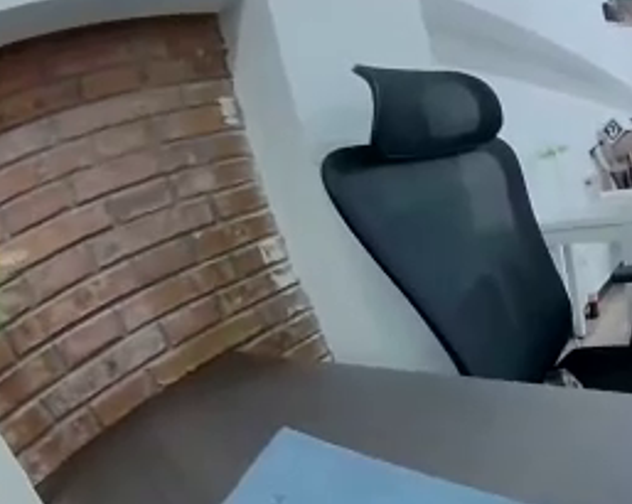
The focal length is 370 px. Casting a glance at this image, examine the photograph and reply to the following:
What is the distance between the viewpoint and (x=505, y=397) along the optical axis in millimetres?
238

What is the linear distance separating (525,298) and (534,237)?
0.174 m

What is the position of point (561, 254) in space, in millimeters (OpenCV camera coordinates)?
(1180, -59, 1615)

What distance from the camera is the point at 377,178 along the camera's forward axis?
23.88 inches

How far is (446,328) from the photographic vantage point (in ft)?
1.805

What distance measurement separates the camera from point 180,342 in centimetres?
73.1

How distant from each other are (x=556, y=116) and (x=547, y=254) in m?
1.401

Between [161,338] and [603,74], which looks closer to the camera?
[161,338]

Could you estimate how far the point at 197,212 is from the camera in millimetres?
794

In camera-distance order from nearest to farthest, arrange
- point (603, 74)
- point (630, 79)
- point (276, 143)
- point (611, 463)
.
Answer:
point (611, 463) → point (276, 143) → point (603, 74) → point (630, 79)

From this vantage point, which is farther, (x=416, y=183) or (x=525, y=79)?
(x=525, y=79)

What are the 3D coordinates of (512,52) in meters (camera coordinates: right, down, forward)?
(0.720, -0.904, 1.459)

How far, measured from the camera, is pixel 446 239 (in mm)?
627

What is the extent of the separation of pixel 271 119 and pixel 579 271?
176.7 cm

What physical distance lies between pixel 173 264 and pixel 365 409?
0.543 meters

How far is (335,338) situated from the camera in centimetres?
84.9

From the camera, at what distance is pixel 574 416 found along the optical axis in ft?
0.592

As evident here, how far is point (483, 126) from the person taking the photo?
0.741 m

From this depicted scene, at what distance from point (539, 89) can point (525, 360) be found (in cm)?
159.5

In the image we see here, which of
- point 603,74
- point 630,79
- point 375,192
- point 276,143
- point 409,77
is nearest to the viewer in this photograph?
point 375,192

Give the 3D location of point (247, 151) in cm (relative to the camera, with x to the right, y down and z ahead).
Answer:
(-14.6, -20.8, 86.4)

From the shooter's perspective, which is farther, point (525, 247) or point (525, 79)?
point (525, 79)

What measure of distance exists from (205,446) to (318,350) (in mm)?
495
